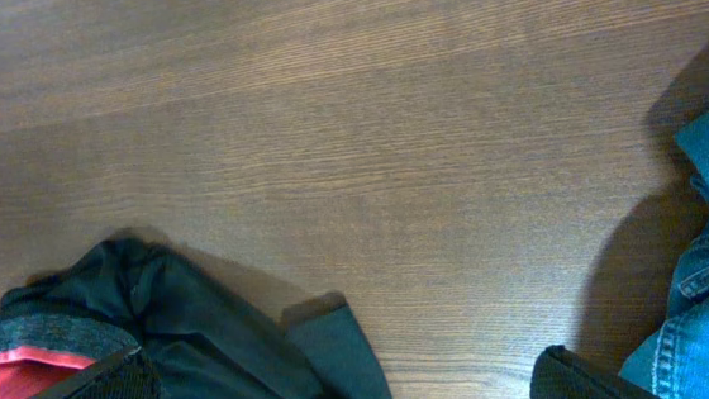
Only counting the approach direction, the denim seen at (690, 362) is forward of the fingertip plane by 12 cm.
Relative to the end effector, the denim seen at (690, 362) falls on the right.
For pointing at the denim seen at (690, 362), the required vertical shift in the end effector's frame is down.
